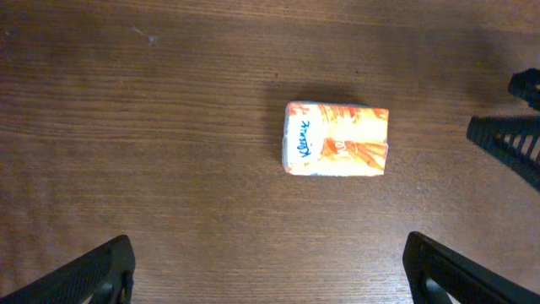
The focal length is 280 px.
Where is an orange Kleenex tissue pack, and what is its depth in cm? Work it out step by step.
Location: (334, 133)
Edges: (283, 137), (386, 140)
Size in pixels = sqrt((386 - 283)**2 + (140 - 137)**2) = 103 px
Real size ~ 7.7 cm
Distance = focal length * real size / size in pixels = 280 * 7.7 / 103 = 20.9 cm
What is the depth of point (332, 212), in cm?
22.7
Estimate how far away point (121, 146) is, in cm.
21.9
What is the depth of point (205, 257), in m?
0.223
